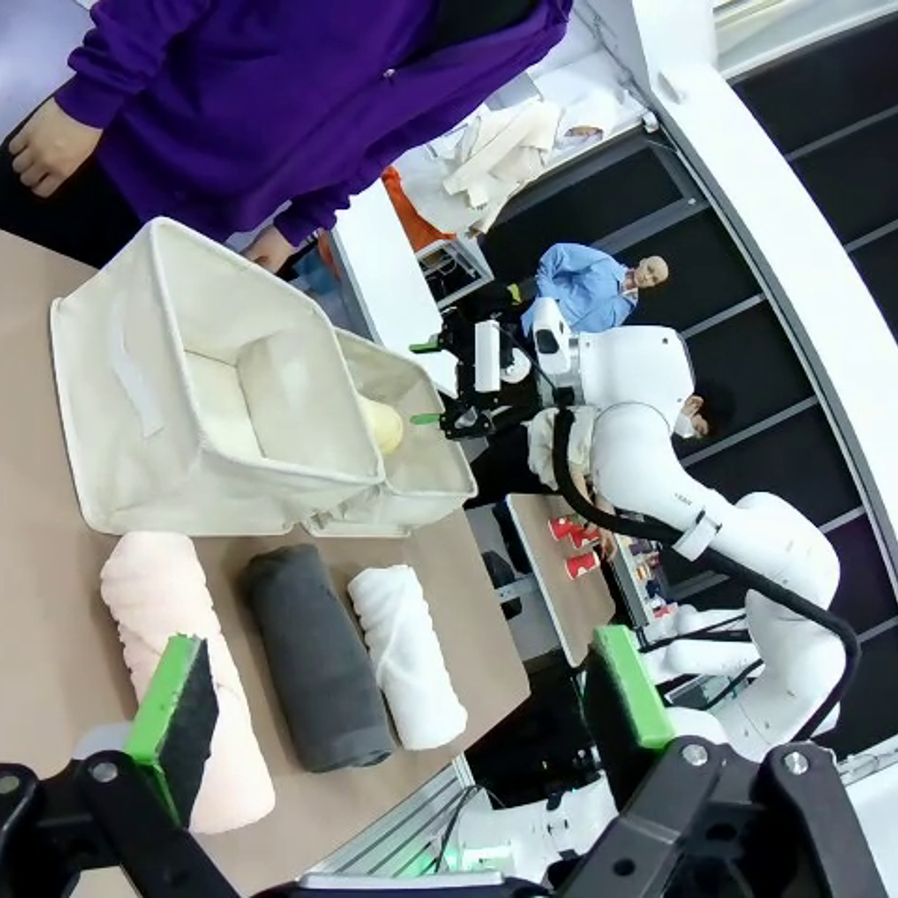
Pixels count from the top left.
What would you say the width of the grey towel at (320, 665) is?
3.3 in
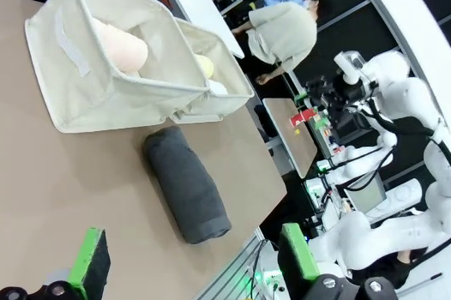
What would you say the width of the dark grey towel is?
3.3 in
